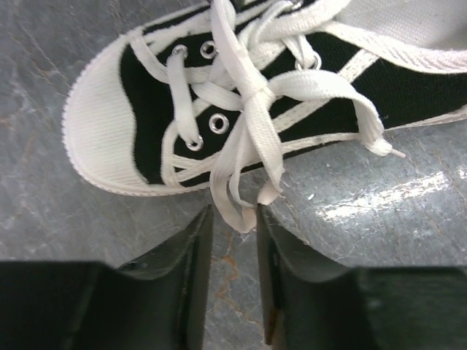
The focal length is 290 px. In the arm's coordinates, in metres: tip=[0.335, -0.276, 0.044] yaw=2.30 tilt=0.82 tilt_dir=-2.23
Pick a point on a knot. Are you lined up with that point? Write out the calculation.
Knot: pixel (252, 92)
Going straight down, the gripper lands at: (235, 210)
Offset right in the image ≈ 0.015 m
Offset up in the image ≈ 0.052 m
Image right, in the arm's axes = (cos(yaw), sin(yaw)) = (cos(2.30), sin(2.30)) = (-0.666, 0.746)
Image up, in the arm's axes = (-sin(yaw), cos(yaw)) = (-0.746, -0.666)
Move = offset right × image right + offset up × image up = 0.015 × (-0.666, 0.746) + 0.052 × (-0.746, -0.666) = (-0.049, -0.023) m
New position = tip + move = (0.335, -0.276) + (-0.049, -0.023) = (0.286, -0.299) m
Distance to move = √((-0.049)² + (-0.023)²) = 0.054 m
Lined up (within 0.02 m)? 0.054 ≥ 0.02, so no
